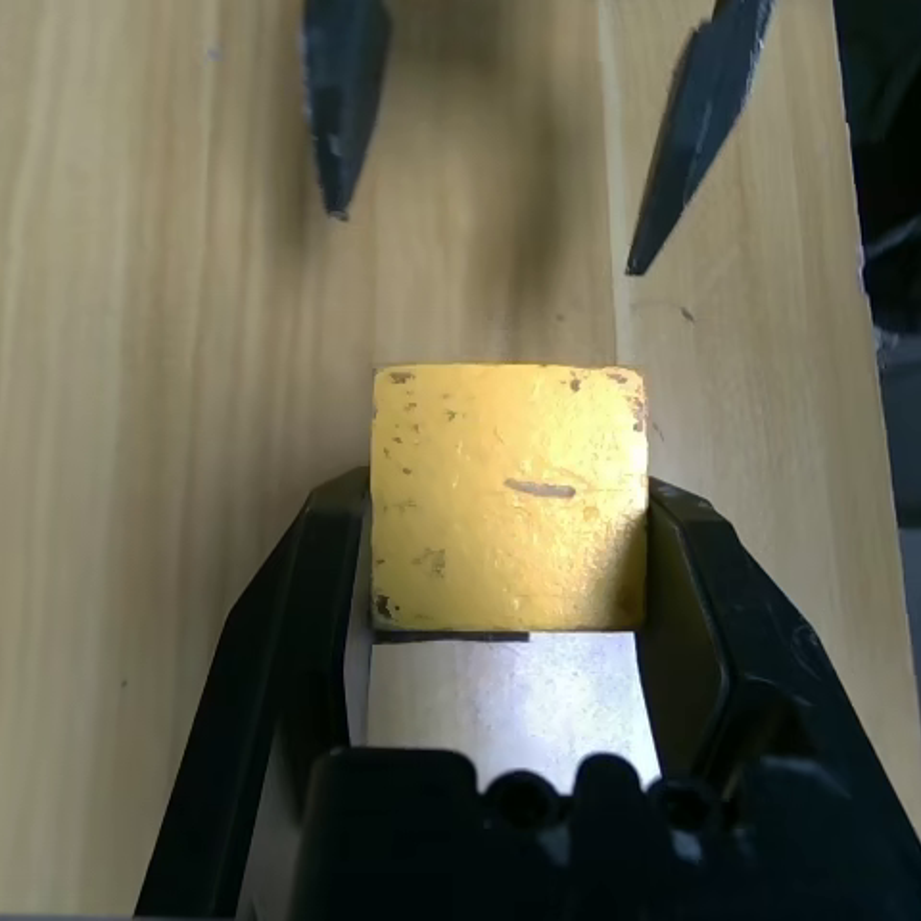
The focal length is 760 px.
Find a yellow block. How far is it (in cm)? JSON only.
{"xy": [511, 469], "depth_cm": 11.0}
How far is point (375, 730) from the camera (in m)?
0.232
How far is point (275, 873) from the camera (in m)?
0.067
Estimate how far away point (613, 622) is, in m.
0.110
